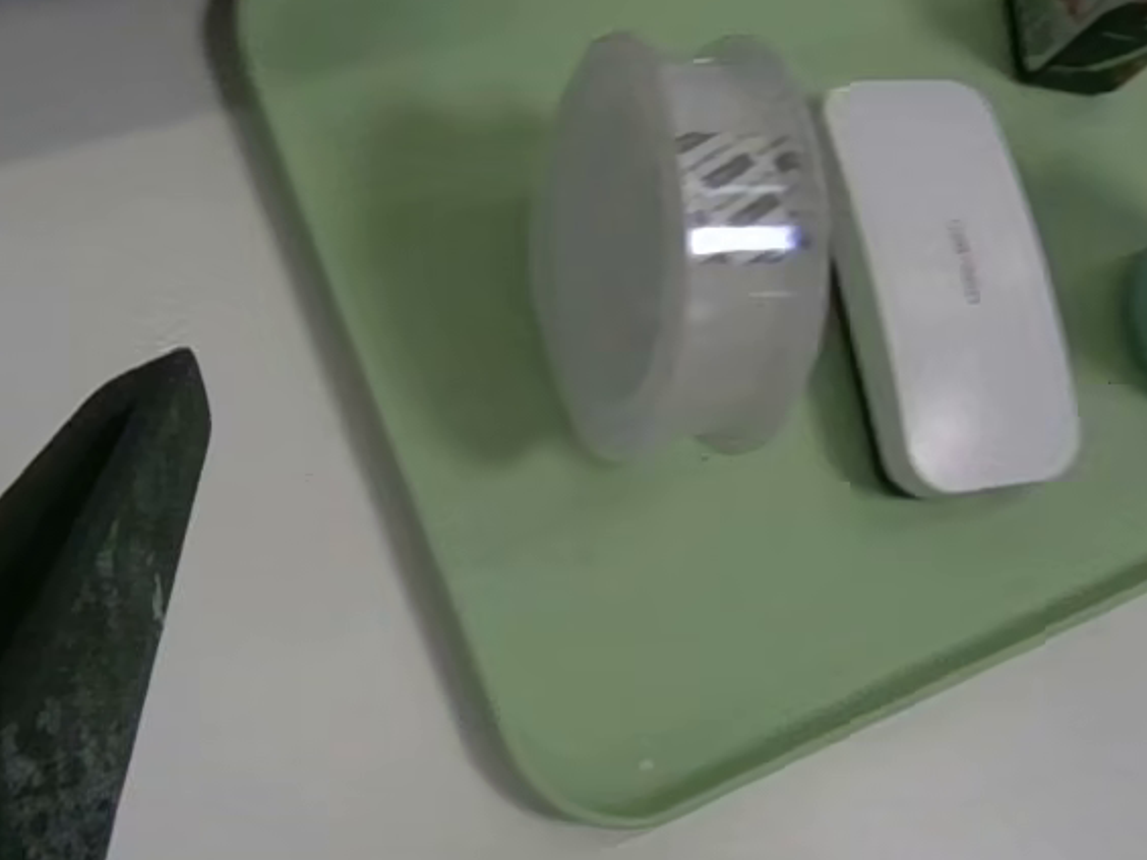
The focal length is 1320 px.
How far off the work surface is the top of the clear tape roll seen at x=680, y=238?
100 mm
